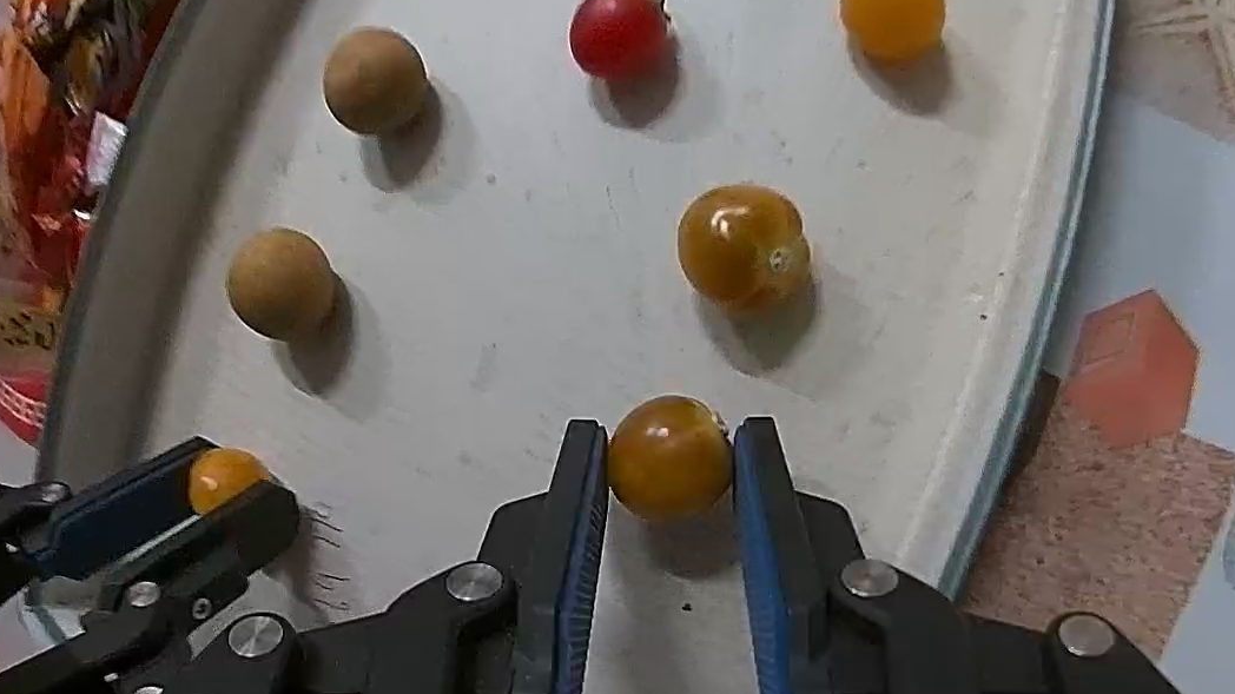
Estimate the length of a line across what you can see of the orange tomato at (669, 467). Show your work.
Actual size ≈ 2.1 cm
Endpoints: (669, 395), (669, 520)
Size in pixels = 520 - 395 = 125 px
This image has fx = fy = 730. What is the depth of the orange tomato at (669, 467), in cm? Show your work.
Depth = focal length · actual size / size in pixels = 730 · 2.1 / 125 = 12.3 cm
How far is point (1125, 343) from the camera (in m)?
0.125
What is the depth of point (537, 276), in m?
0.150
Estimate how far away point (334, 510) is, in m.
0.151
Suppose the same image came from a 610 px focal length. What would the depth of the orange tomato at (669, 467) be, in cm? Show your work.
Depth = focal length · actual size / size in pixels = 610 · 2.1 / 125 = 10.2 cm
